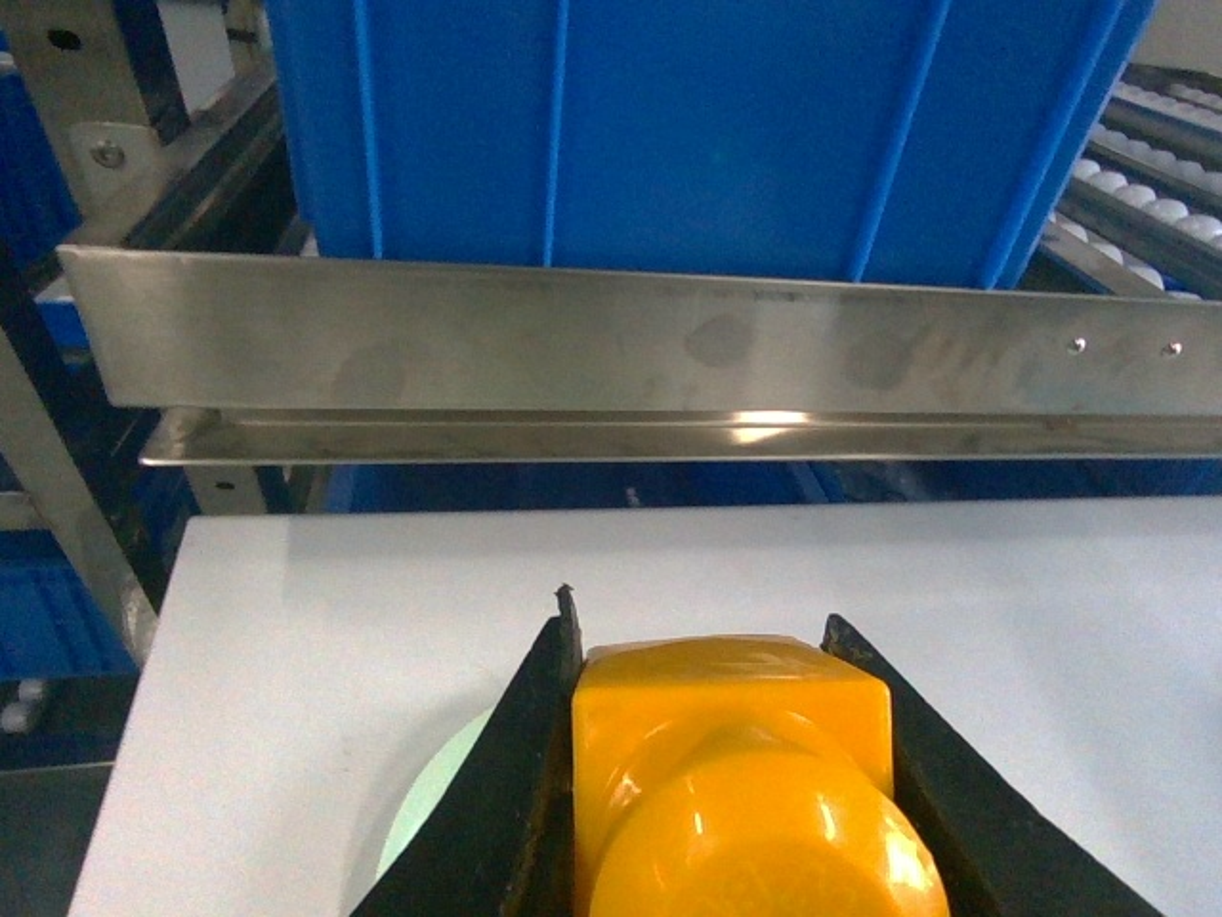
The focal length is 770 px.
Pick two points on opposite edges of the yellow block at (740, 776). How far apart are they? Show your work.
Real size ≈ 3.0 cm
Edges: (575, 776), (892, 776)
Apparent size = 892 − 575 = 317 px
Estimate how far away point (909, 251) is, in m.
0.336
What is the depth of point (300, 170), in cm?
29.3
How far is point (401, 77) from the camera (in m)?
0.264
